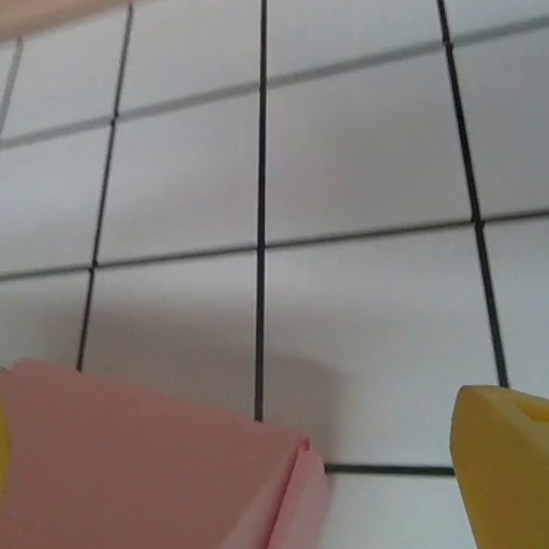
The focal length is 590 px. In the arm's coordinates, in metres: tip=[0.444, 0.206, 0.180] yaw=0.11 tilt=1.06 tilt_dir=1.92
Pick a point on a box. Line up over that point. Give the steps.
Box: pixel (140, 467)
Spot straight below the gripper: (401, 501)
Error right in the image ≈ -0.080 m
Error up in the image ≈ 0.011 m
Image right, in the arm's axes = (cos(yaw), sin(yaw)) = (cos(0.11), sin(0.11)) = (0.994, 0.110)
Image up, in the arm's axes = (-sin(yaw), cos(yaw)) = (-0.110, 0.994)
Move = error right × image right + error up × image up = -0.080 × (0.994, 0.110) + 0.011 × (-0.110, 0.994) = (-0.081, 0.002) m
Goal = tip + move = (0.444, 0.206) + (-0.081, 0.002) = (0.363, 0.208) m
Distance to move = √((-0.081)² + 0.002²) = 0.081 m
Lined up to begin with (within 0.02 m)? 0.081 ≥ 0.02, so no
